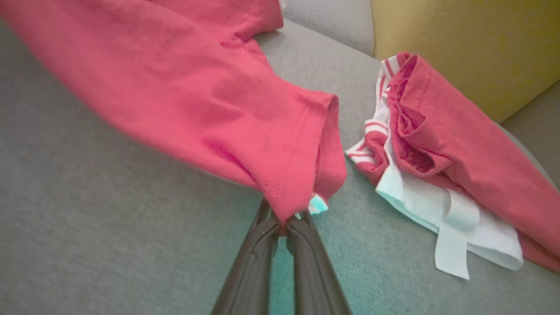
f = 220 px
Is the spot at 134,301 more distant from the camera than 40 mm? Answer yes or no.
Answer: yes
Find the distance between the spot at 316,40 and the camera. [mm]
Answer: Looks like 272 mm.
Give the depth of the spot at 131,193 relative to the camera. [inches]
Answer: Approximately 4.3 in.
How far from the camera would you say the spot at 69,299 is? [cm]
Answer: I'd say 8.6 cm.
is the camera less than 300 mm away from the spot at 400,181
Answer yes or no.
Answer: yes
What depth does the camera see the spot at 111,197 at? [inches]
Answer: Close to 4.2 in.
